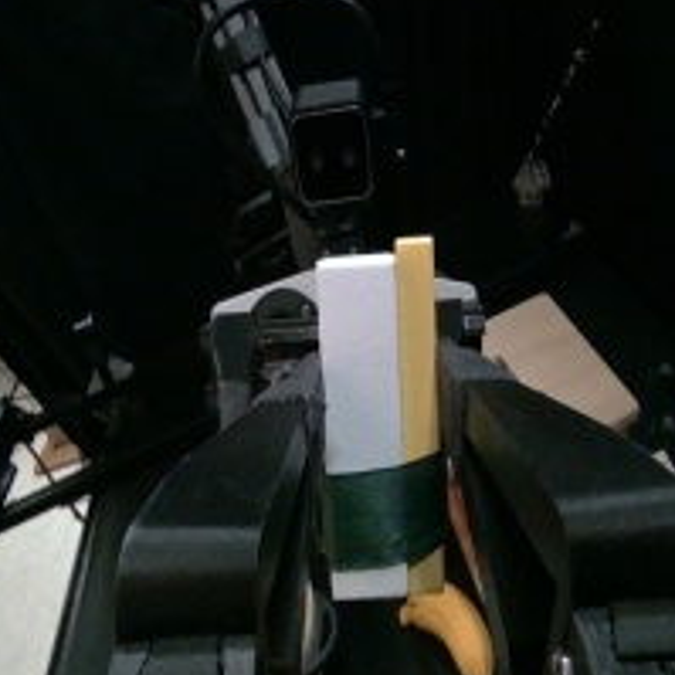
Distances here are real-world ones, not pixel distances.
Q1. What distance separates the point at column 174, row 276 from the point at column 568, row 106?
A1. Close to 0.633 m.

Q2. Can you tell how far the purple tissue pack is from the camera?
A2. The camera can't see the purple tissue pack from here.

Q3. Compute the depth of the point at column 32, row 276 in camera coordinates.
A3. Around 0.831 m.

Q4. At which pixel can you see the egg sushi, and how far away, in m?
A4. column 381, row 388, 0.130 m

